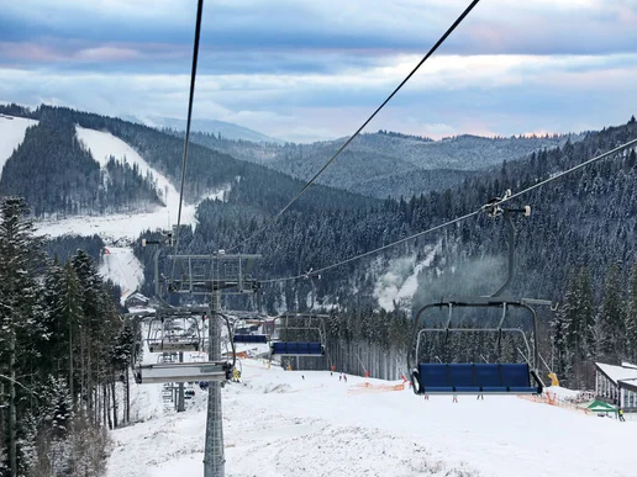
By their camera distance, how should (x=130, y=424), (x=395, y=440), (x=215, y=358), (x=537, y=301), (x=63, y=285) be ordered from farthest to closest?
1. (x=130, y=424)
2. (x=63, y=285)
3. (x=395, y=440)
4. (x=215, y=358)
5. (x=537, y=301)

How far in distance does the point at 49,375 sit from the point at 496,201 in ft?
108

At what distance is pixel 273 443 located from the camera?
129 feet

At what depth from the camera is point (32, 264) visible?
106ft

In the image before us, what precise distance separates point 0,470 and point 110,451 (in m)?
13.1

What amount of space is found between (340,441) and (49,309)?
53.8 feet

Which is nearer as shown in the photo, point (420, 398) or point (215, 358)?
point (215, 358)

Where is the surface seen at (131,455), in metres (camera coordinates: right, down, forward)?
(-10.26, 11.92, 41.44)

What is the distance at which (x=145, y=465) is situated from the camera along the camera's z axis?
3729 centimetres

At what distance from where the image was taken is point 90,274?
44.6m

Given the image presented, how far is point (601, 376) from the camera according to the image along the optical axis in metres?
69.3

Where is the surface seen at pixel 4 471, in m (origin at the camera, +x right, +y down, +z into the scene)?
(-13.05, 9.69, 31.44)

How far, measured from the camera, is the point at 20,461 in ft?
105

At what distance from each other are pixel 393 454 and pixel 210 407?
8.58 metres

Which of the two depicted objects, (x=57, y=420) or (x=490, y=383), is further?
(x=57, y=420)

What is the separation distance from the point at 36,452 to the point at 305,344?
50.3 feet

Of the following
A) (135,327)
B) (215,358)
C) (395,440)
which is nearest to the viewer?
(135,327)

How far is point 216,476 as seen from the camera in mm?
26616

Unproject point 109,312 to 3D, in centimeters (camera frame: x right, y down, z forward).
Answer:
(-1535, 544, 5548)

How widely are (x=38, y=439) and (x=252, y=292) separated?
19.0 meters

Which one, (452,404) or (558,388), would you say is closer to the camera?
(452,404)

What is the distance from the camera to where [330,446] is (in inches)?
1366

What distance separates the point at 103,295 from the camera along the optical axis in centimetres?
4934
